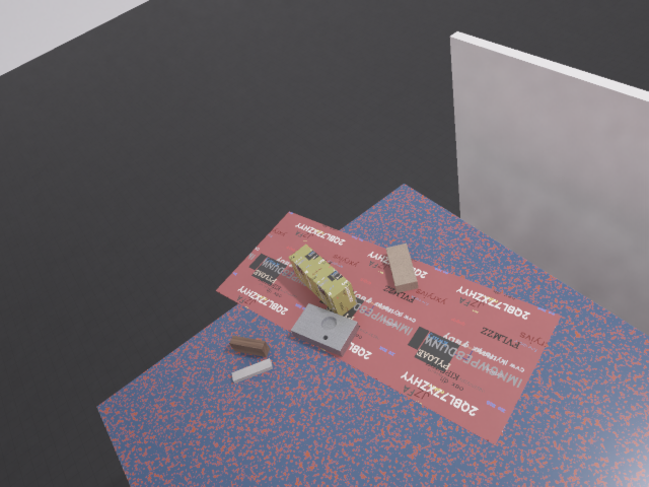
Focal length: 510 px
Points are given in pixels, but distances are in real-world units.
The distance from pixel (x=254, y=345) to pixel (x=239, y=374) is 0.054 m.
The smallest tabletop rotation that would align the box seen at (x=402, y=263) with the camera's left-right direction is 84 deg.
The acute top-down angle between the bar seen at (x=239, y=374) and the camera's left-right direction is 16 deg.
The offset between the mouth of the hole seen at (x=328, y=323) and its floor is 0.007 m.
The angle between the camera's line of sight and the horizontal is 46 deg.
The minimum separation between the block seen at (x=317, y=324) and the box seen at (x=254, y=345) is 0.046 m.
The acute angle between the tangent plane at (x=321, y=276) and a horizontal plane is 0 deg.
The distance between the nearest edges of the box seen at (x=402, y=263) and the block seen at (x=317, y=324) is 0.093 m.
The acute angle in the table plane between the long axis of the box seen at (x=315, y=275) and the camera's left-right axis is 53 deg.
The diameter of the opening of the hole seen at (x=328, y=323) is 0.028 m.
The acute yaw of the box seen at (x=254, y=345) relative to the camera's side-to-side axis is 18 deg.
